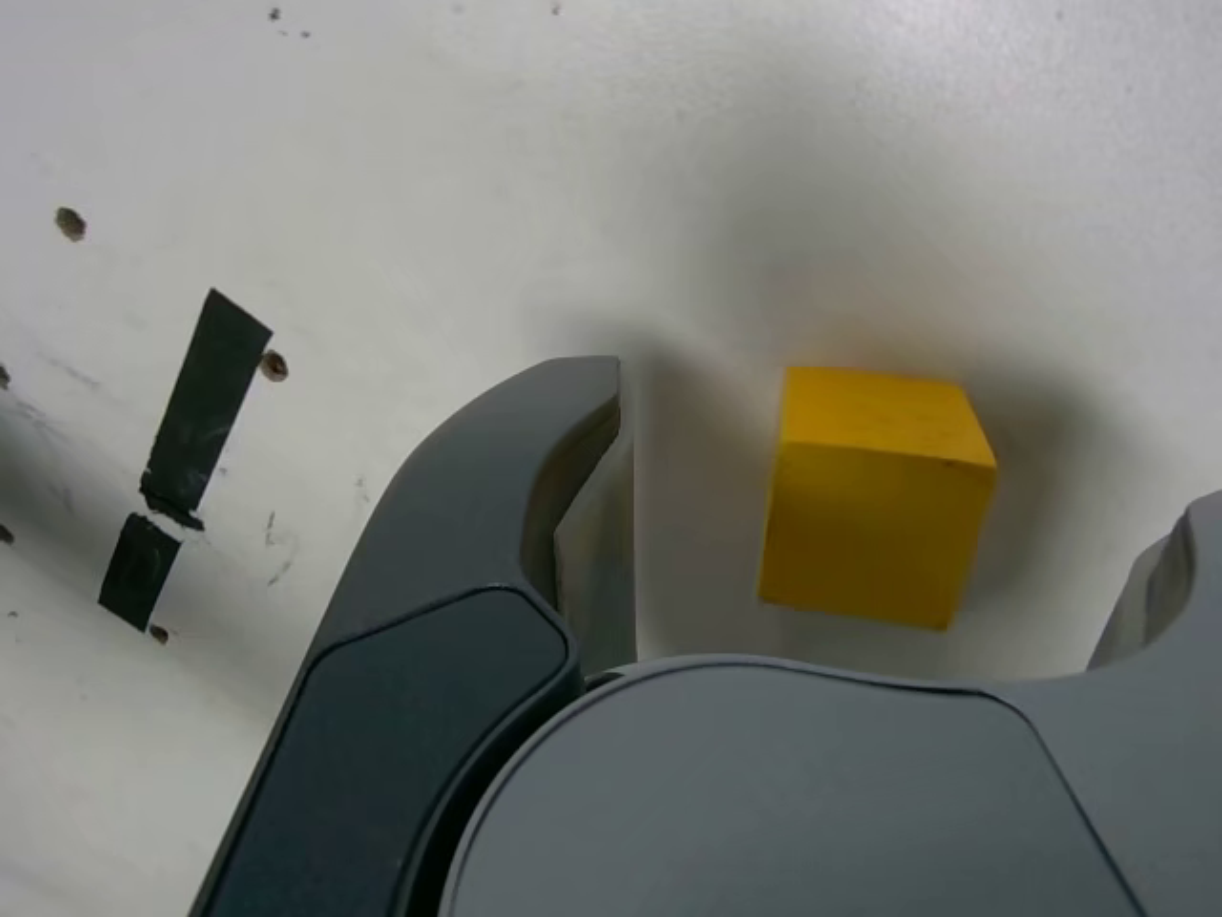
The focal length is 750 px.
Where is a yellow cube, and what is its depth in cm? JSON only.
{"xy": [875, 495], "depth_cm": 13.8}
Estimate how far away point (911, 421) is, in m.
0.14
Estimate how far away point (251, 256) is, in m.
0.19
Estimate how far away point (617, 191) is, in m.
0.16
